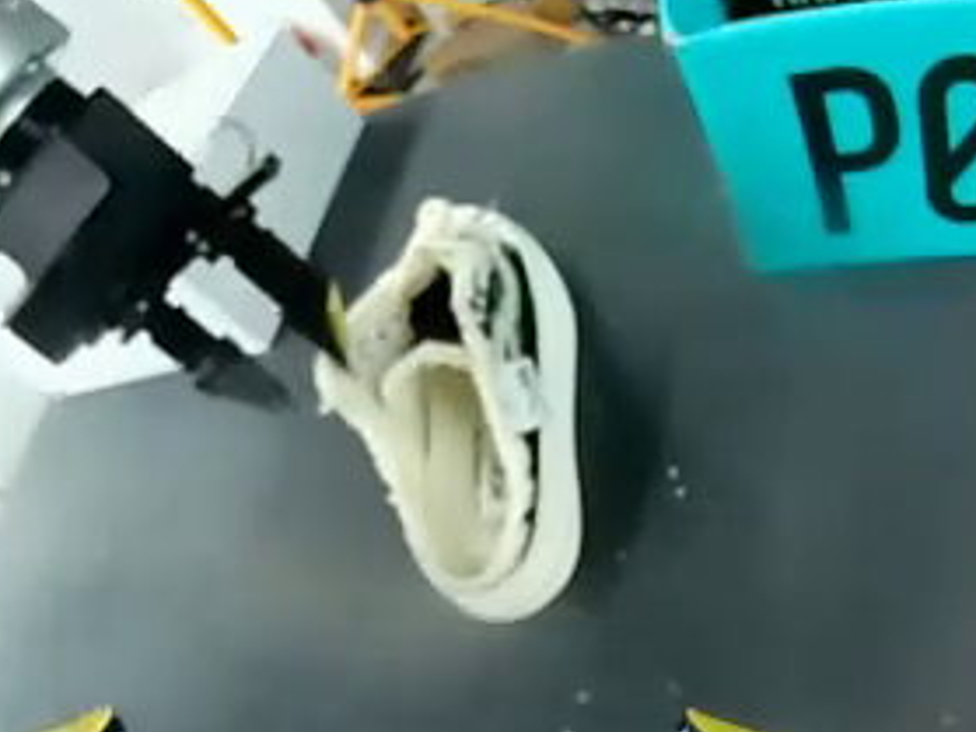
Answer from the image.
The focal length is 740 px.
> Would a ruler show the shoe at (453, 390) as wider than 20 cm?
No
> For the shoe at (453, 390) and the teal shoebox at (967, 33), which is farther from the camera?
The shoe
